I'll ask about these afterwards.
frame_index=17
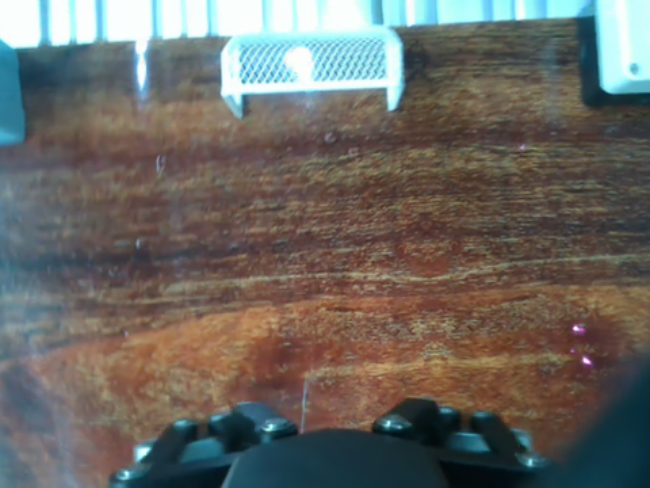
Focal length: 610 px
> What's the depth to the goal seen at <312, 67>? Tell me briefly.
Depth: 39.2 centimetres.
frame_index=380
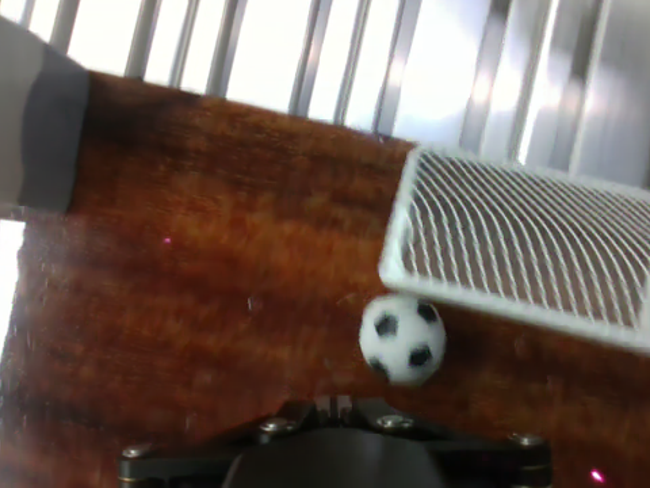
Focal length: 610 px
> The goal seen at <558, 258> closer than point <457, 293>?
no
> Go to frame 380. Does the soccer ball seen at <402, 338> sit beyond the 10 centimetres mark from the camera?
yes
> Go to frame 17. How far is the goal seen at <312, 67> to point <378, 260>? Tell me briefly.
Close to 14.1 centimetres.
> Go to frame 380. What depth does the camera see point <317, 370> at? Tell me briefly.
Somewhere near 27.6 centimetres.
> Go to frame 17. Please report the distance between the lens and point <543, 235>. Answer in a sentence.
I'd say 43.5 centimetres.
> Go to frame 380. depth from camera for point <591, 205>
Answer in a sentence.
The depth is 25.9 centimetres.
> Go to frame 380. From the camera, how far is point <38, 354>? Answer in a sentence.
I'd say 29.1 centimetres.
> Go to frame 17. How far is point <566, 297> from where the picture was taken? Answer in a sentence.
Point <566, 297> sits about 43.2 centimetres away.
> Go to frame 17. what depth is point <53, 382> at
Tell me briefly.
Close to 43.5 centimetres.
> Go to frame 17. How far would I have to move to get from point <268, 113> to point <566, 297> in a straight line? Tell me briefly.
About 25.1 centimetres apart.
